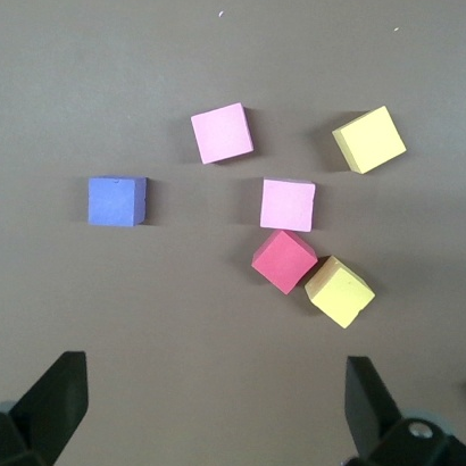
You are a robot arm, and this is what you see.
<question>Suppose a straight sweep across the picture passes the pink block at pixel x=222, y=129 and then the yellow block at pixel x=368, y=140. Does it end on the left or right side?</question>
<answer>Right.</answer>
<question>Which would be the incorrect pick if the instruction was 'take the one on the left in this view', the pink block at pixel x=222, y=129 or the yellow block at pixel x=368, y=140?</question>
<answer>The yellow block.</answer>
